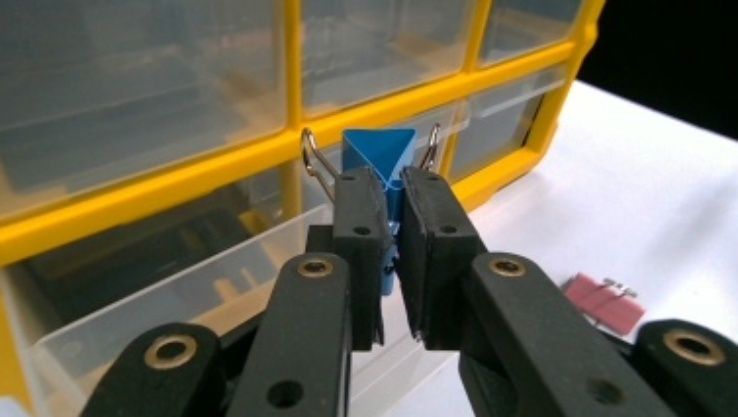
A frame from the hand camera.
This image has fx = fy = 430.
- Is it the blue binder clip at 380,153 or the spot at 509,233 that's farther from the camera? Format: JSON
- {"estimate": "spot at 509,233"}
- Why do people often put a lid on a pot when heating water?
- A lid keeps heat and steam in, so the water boils sooner.
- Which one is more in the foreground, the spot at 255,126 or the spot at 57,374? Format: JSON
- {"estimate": "spot at 57,374"}
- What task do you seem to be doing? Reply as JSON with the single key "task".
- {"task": "holding a binder clip near an open drawer, perhaps to put it in or having just taken it out"}
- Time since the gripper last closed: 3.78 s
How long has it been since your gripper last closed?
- It has been 3.78 s since my gripper last closed.
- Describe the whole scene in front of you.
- A black two-fingered gripper is holding something blue with metal wire handles in front of a yellow-framed unit with clear plastic drawers, one of which is pulled open. A pinkish-red clip lies on the white surface to the right. The background at the upper right is dark.
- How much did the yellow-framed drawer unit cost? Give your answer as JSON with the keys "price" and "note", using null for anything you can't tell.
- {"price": null, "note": "The photo doesn't show what the drawer unit cost, so I can't tell."}
